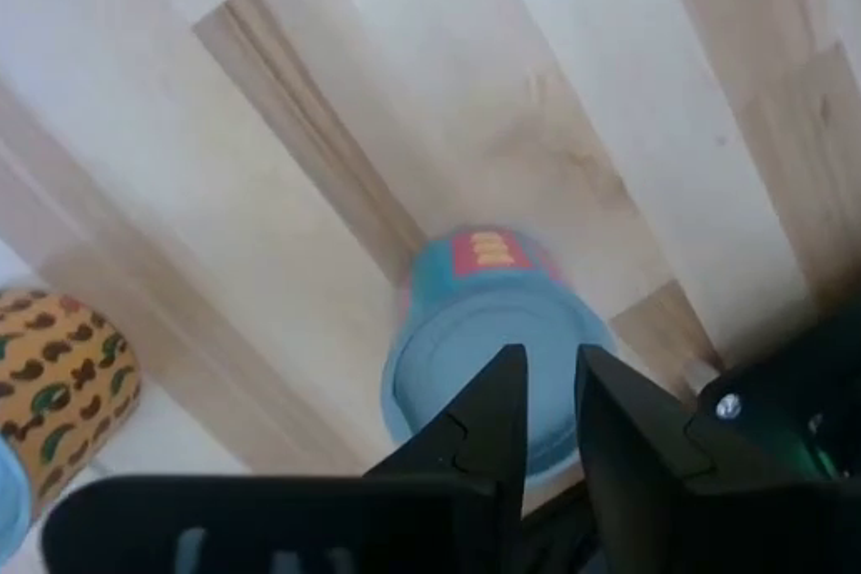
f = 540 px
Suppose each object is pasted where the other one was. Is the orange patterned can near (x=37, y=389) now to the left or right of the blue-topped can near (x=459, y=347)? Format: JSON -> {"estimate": "right"}
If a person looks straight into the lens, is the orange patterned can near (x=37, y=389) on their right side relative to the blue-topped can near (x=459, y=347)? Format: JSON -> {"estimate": "yes"}
